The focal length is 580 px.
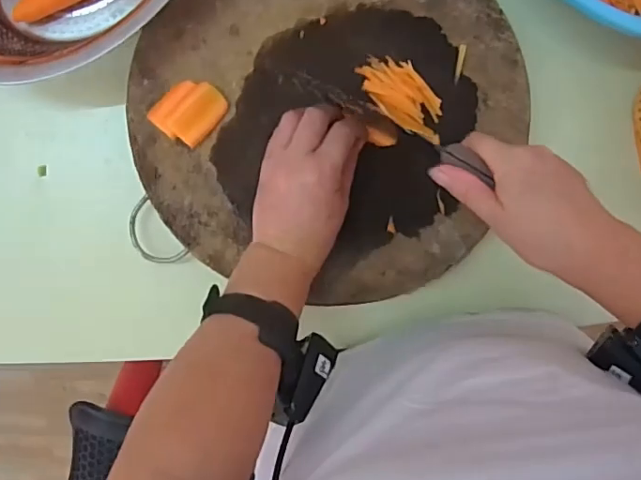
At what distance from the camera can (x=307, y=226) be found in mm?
422

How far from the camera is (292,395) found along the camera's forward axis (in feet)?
1.317

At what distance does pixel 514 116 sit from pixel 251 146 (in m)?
0.228

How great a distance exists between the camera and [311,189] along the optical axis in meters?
0.418

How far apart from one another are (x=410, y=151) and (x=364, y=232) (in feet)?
0.258

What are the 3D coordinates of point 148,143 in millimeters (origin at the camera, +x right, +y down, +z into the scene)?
(-143, -82, 462)

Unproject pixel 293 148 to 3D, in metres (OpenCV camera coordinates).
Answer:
(-0.020, -0.068, 0.423)

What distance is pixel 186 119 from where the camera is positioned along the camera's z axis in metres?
0.454

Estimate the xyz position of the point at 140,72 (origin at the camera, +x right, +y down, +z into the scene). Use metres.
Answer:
(-0.152, -0.143, 0.458)

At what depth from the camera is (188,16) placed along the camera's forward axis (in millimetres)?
453

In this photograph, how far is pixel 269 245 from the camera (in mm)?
433

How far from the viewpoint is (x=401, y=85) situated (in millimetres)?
464

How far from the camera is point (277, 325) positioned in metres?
0.394

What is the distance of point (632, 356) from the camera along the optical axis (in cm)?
33.9
